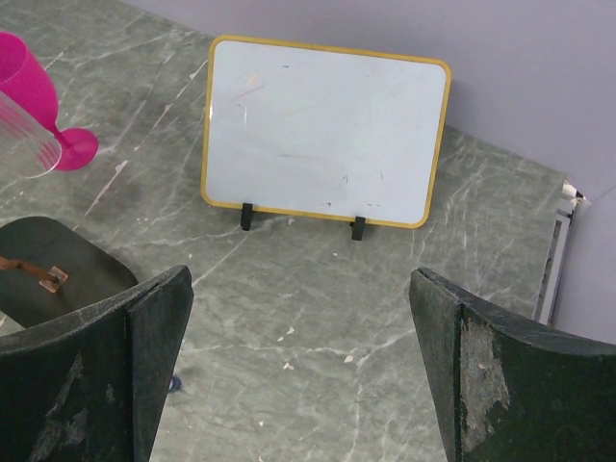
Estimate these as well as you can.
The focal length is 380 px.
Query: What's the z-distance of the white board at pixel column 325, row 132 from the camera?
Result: It's 47.8 cm away.
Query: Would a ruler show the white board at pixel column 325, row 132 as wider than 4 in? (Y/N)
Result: Y
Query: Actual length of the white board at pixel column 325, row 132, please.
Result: 29.6 cm, roughly.
